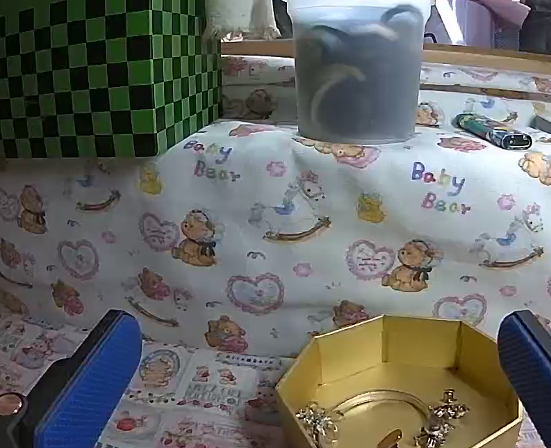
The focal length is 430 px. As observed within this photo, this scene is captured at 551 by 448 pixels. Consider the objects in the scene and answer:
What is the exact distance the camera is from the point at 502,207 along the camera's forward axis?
0.216m

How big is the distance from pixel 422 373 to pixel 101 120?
246 millimetres

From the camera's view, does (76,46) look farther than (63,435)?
Yes

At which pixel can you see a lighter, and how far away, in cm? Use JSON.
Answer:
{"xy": [495, 131], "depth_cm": 23.9}

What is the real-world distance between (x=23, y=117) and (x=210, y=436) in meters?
0.218

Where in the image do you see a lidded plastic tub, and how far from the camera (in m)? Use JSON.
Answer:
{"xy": [356, 54], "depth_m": 0.224}

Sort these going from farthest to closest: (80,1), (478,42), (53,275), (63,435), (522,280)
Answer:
(478,42)
(53,275)
(522,280)
(80,1)
(63,435)

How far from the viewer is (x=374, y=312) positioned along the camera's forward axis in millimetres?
263

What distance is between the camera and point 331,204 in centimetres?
24.2

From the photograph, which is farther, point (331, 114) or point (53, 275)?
point (53, 275)

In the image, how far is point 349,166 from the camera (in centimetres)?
22.9

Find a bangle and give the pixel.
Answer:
(376, 398)

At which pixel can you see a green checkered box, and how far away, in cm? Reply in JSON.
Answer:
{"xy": [78, 54], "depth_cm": 20.8}

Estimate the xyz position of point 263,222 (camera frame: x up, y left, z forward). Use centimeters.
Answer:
(0.1, 0.7, 25.3)

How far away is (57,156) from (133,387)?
0.151 metres

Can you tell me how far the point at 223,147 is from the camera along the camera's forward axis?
0.242 meters

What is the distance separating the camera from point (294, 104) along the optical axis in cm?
32.8

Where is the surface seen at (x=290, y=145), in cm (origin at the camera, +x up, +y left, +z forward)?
(4.4, -0.8, 23.7)

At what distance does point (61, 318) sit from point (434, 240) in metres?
0.284

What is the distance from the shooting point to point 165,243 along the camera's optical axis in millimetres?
266

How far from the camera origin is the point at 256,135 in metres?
0.253
